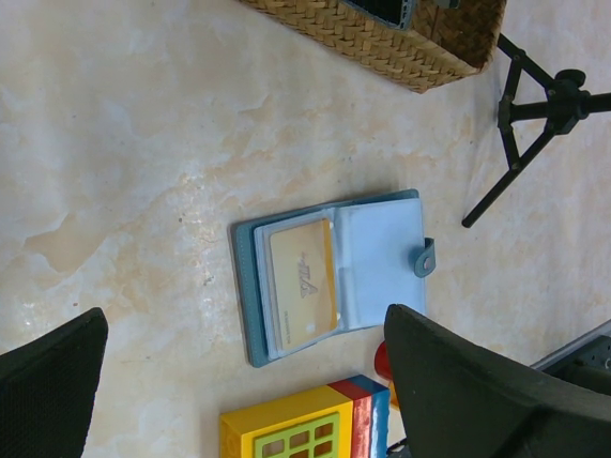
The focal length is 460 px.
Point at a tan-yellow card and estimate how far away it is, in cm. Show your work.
Pixel: (302, 243)
Endpoints: (299, 226), (310, 339)
Size in the image = √((310 − 299)² + (339 − 226)²) = 114 px
True size ≈ 8.4 cm
Depth = focal length × true size / size in the image = 460 × 8.4 / 114 = 33.9 cm
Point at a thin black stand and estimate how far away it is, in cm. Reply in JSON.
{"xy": [569, 104], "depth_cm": 36.7}
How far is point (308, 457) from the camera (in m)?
0.329
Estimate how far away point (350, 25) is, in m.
0.285
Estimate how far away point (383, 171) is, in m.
0.369
